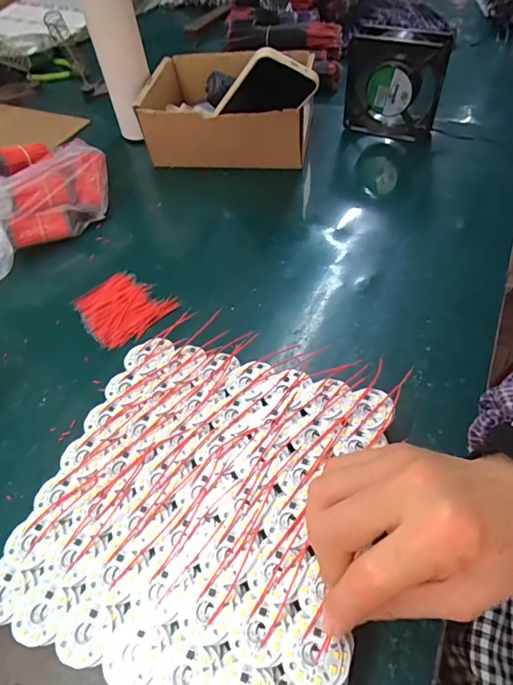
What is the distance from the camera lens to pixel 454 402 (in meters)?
0.360

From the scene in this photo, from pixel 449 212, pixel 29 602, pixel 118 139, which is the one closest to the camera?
pixel 29 602

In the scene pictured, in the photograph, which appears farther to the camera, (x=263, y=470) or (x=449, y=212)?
(x=449, y=212)

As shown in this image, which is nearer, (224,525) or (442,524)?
(442,524)

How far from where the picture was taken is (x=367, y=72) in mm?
575

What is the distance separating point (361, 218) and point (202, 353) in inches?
11.12

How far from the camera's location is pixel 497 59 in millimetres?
806

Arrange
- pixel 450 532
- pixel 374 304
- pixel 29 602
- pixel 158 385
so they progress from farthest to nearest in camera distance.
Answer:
pixel 374 304 → pixel 158 385 → pixel 29 602 → pixel 450 532

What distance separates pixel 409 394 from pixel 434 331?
74 millimetres

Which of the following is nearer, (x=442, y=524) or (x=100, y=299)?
(x=442, y=524)

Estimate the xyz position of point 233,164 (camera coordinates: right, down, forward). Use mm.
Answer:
(-30, -234, 582)

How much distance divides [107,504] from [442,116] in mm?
675

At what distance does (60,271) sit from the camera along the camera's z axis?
0.548 metres

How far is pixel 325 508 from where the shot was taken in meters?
0.217

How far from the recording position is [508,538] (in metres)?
0.192

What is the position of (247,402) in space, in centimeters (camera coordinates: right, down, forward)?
(-0.7, 4.6, 33.6)

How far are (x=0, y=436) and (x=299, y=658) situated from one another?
293 millimetres

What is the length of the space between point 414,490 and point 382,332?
0.752ft

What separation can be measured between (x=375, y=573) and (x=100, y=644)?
16.3 cm

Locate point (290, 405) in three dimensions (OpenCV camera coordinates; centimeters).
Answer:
(2.6, 4.7, 33.2)

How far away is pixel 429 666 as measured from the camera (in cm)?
25.4

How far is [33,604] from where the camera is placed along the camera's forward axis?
260 millimetres

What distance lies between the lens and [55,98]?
2.569ft
